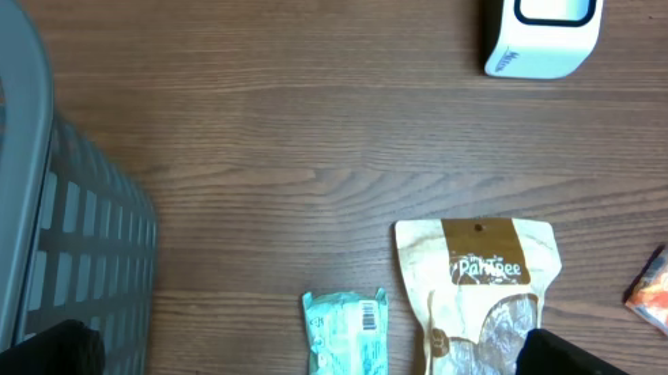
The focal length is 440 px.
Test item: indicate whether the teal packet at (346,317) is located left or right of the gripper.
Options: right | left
right
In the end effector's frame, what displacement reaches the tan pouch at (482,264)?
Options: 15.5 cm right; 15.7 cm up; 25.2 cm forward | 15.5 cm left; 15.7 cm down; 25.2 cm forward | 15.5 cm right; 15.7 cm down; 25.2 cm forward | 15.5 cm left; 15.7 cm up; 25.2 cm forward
15.5 cm right; 15.7 cm down; 25.2 cm forward
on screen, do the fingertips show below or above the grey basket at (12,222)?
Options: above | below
below
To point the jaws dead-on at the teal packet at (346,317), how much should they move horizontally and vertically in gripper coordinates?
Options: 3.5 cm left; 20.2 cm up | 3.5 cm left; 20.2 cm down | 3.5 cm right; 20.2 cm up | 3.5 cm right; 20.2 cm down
3.5 cm right; 20.2 cm down
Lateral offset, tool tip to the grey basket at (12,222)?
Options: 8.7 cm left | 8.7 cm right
8.7 cm left
